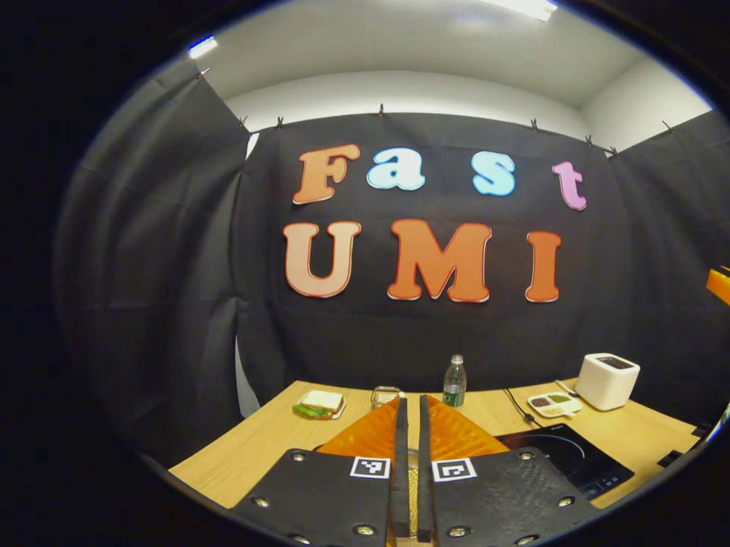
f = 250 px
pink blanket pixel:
no pink blanket in view
pixel (x=540, y=245) / pixel (x=438, y=384) distance (centimeters):
63.9
the small bottle z distance from camera (centimeters):
54.7
the plate located at (x=340, y=411) depth from viewpoint (centimeters):
56.0
white divided dish pixel:
(x=553, y=403)
